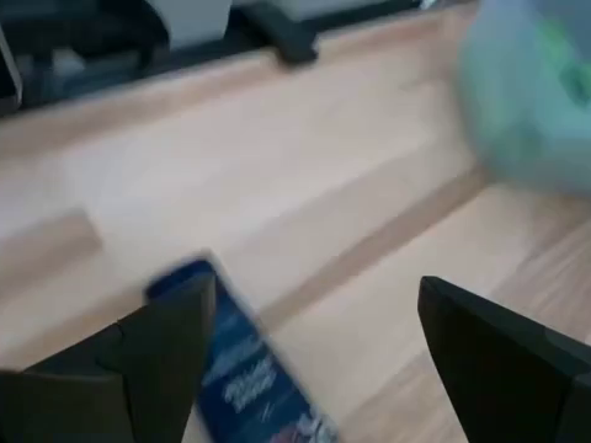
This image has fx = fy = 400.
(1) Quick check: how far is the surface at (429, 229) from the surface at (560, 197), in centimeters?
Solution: ~11.2 centimeters
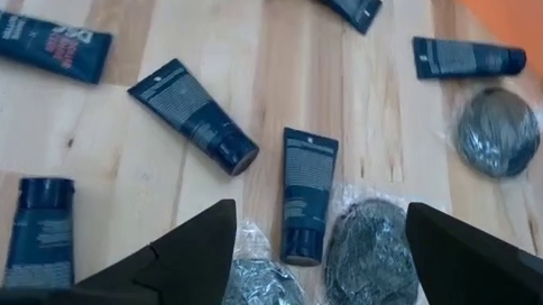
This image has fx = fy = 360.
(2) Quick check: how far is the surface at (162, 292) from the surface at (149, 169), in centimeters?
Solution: ~21.1 centimeters
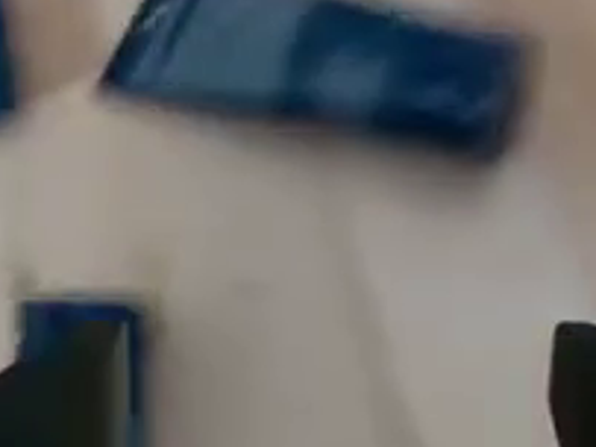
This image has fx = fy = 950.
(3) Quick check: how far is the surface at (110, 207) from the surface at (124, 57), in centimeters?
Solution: ~3.9 centimeters
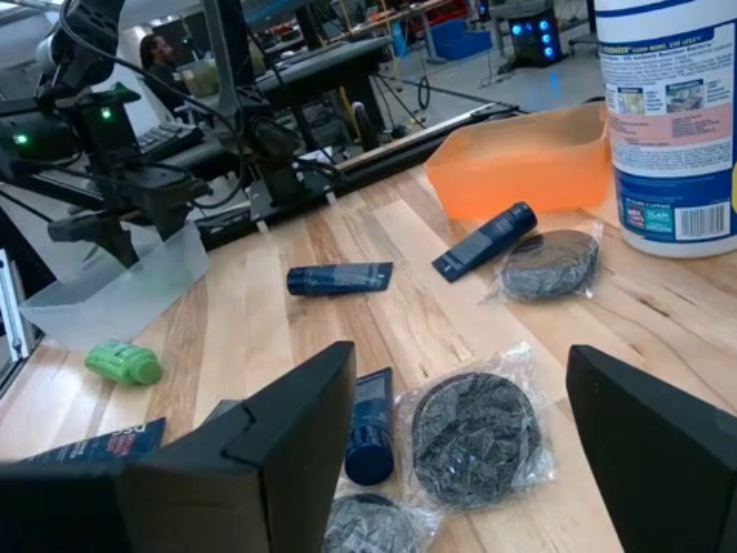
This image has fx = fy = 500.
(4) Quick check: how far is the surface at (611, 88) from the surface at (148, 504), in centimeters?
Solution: ~37.8 centimeters
